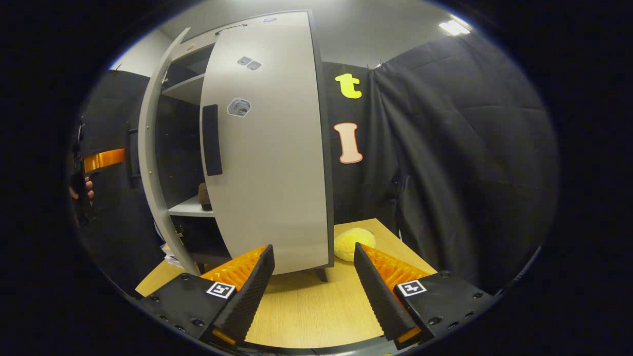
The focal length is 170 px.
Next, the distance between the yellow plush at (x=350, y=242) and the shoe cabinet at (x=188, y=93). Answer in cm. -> About 86.8 centimeters apart.
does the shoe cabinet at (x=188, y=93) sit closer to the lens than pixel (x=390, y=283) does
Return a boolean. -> False
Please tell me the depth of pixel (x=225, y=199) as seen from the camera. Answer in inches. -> About 11.8 inches from the camera.
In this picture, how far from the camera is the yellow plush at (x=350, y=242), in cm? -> Around 57.1 centimeters.
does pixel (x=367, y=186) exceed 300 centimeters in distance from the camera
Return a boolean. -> False
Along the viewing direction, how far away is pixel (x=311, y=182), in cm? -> Roughly 35.1 centimeters from the viewpoint.
